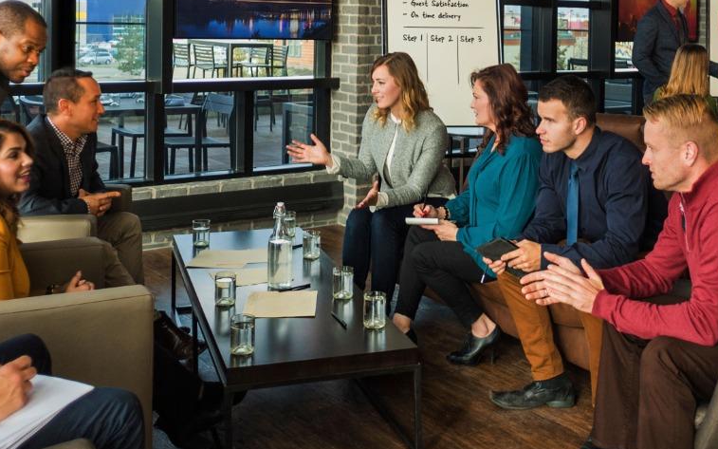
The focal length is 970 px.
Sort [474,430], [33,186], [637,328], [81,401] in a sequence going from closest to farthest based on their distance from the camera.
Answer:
1. [81,401]
2. [637,328]
3. [474,430]
4. [33,186]

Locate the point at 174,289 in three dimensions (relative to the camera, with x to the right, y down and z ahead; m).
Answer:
(-0.93, 0.33, 4.87)

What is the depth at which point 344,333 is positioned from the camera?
10.7 ft

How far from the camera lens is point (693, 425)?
2.59 meters

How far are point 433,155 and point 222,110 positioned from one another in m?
2.50

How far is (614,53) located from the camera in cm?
840

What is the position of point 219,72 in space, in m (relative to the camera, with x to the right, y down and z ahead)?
(-0.94, -1.03, 6.59)

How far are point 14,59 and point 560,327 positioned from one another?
8.50ft

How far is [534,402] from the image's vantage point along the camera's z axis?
3717 millimetres

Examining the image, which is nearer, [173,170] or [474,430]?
[474,430]

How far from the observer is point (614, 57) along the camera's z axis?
27.6 ft

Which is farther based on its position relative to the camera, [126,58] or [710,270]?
[126,58]

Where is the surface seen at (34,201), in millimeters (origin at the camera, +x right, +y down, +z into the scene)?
(-1439, -101, 4321)

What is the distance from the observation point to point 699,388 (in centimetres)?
264

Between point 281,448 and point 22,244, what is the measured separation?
132 cm

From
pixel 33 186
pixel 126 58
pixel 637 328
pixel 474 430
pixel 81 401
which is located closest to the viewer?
pixel 81 401

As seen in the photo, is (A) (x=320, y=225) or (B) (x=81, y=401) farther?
(A) (x=320, y=225)

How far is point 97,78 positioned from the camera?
6.13m

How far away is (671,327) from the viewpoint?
2688mm

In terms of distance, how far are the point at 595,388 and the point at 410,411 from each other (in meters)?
0.70

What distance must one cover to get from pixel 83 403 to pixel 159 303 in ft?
9.20

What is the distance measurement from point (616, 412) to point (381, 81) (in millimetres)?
2168

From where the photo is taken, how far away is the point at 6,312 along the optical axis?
265 cm
